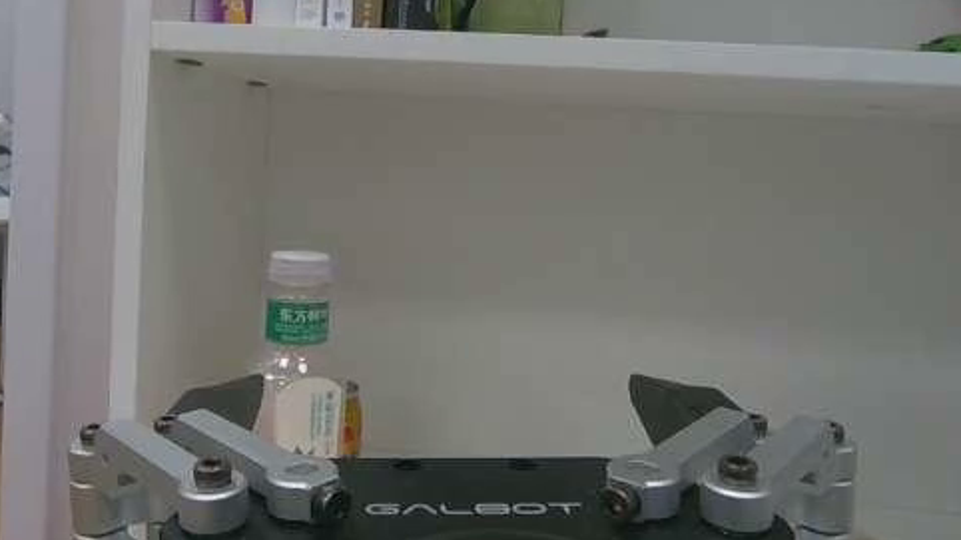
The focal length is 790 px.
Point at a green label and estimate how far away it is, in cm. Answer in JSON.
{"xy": [296, 323], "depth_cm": 50.0}
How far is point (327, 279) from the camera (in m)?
0.512
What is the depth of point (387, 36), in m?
0.465
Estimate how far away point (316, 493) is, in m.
0.124
